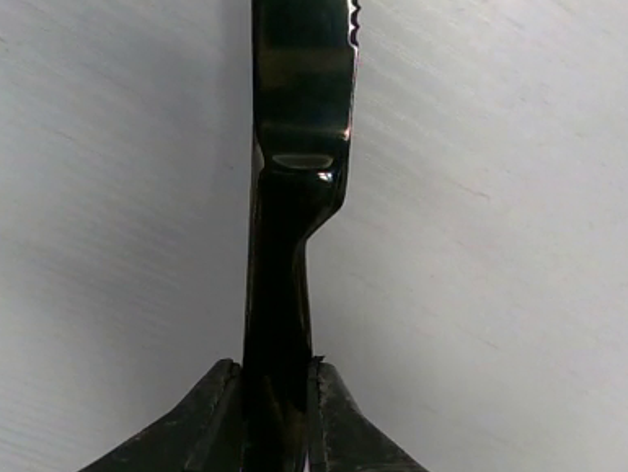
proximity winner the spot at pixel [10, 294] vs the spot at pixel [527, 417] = The spot at pixel [10, 294]
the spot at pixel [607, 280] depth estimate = 17 centimeters
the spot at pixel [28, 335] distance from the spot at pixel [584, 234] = 15 centimeters
